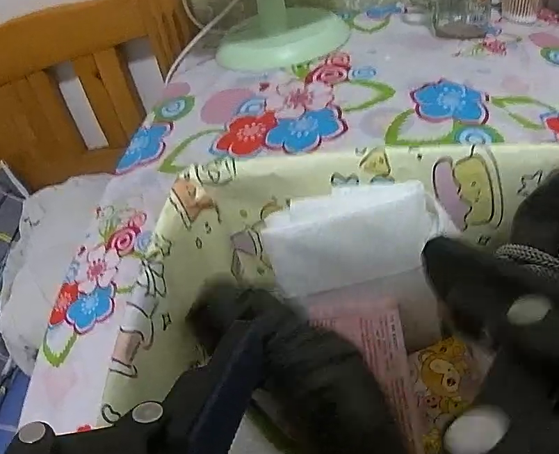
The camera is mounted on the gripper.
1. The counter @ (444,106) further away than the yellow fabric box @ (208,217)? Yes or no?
Yes
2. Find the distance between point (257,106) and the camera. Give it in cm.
Around 41.8 cm
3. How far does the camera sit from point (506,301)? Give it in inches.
Around 2.9 in
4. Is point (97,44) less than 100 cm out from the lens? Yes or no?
Yes
